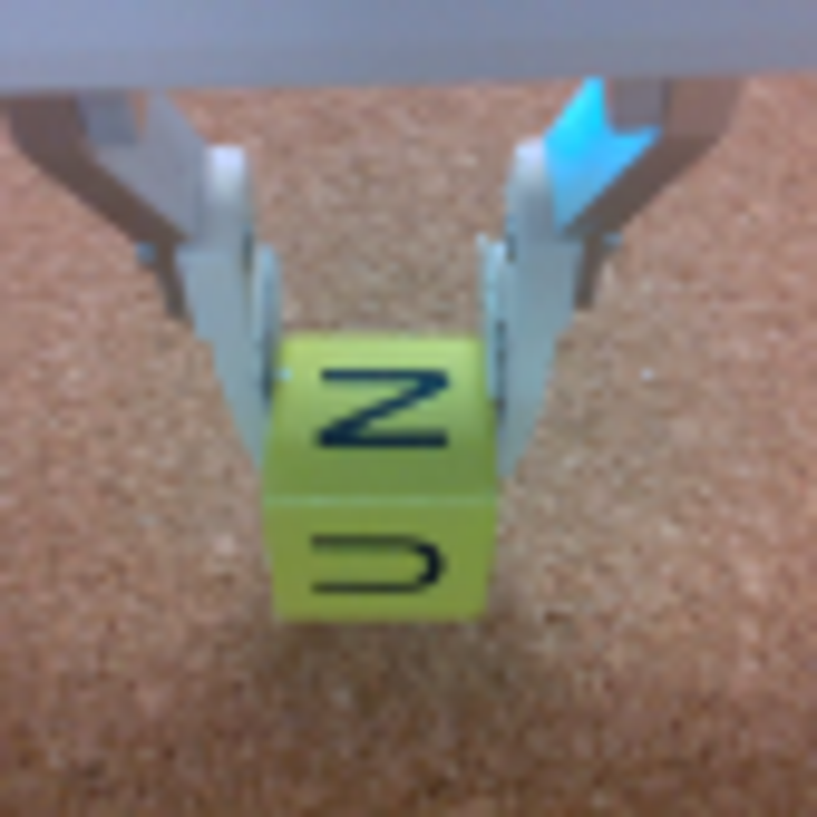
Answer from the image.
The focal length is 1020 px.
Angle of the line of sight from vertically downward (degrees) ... 39
